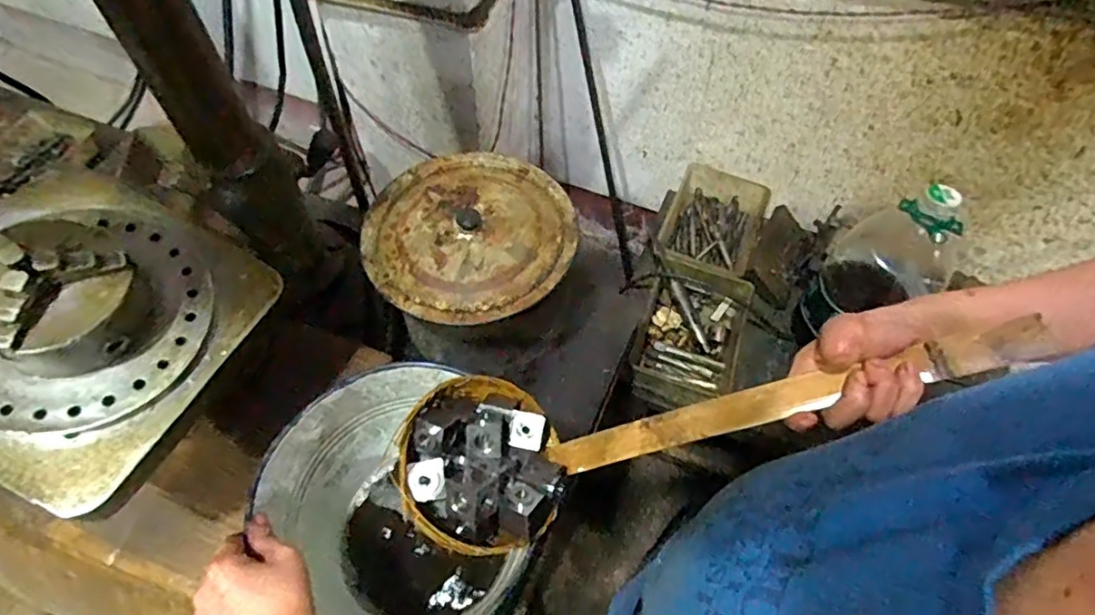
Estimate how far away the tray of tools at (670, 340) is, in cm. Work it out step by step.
Edge pixels: (684, 277), (684, 405)
Actual size ≈ 23.1 cm
Size in the image = 405 − 277 = 128 px
Focal length ≈ 600 px
Distance from the camera = focal length × actual size / size in the image = 600 × 23.1 / 128 = 108.3 cm
